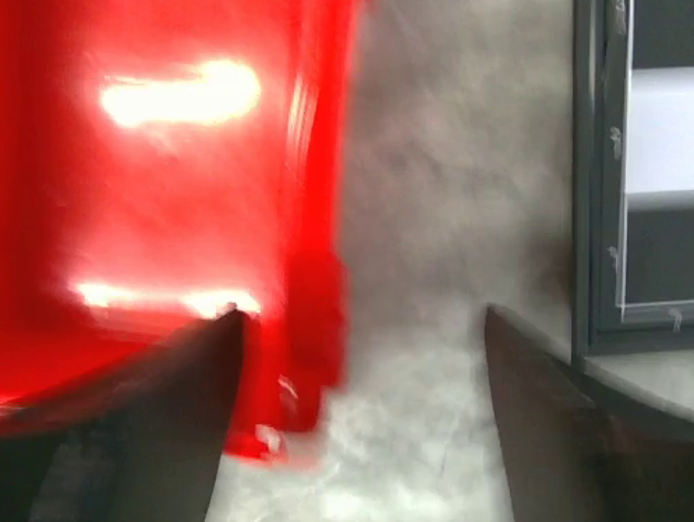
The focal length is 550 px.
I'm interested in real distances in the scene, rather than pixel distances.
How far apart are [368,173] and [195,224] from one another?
0.06m

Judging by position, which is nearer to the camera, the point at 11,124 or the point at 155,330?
the point at 11,124

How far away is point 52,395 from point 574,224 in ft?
0.47

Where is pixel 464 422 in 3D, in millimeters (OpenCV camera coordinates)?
(44, 59, 201)

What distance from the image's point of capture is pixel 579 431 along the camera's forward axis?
7.1 centimetres

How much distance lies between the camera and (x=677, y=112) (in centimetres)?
15.5

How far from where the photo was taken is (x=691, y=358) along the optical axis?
192mm

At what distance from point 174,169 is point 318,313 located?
9.6 centimetres

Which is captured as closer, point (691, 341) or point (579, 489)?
point (579, 489)

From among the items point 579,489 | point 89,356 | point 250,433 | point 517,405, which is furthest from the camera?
point 89,356

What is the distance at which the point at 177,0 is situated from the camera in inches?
6.82

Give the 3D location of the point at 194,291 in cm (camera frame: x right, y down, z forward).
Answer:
(-5.3, 1.0, 19.4)

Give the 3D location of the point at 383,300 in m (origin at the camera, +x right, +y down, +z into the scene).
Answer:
(0.013, 0.014, 0.192)

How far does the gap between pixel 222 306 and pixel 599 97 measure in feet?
0.46

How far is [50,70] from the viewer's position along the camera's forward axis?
0.586 feet

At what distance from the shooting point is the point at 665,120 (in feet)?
0.51

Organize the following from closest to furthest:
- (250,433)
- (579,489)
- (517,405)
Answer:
(579,489), (517,405), (250,433)

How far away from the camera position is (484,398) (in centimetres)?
19.9

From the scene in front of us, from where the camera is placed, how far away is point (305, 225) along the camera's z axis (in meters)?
0.11

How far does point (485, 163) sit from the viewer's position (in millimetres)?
181

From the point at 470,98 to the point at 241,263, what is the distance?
95 millimetres
